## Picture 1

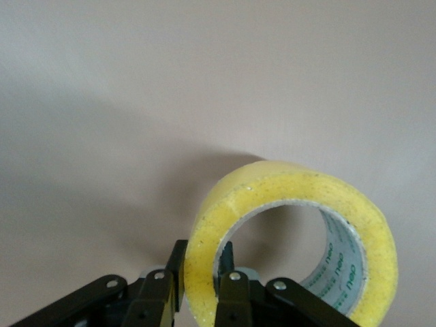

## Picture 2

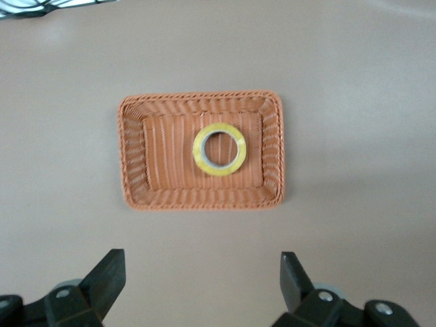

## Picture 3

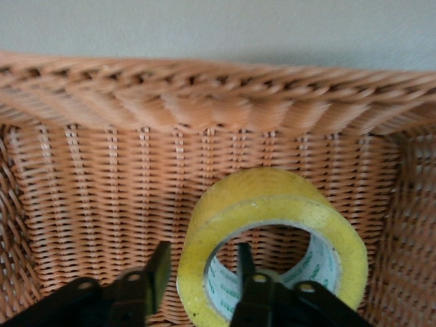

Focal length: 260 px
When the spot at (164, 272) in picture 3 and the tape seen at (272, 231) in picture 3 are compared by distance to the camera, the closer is the spot at (164, 272) in picture 3.
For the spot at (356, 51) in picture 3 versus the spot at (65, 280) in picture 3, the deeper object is the spot at (65, 280) in picture 3.
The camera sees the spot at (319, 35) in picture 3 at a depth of 16.7 cm.
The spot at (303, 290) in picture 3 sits 10.7 cm from the camera.
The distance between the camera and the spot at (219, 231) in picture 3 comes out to 14.6 cm.
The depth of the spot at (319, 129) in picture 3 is 17.3 cm.
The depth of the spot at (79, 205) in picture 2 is 63.7 cm.
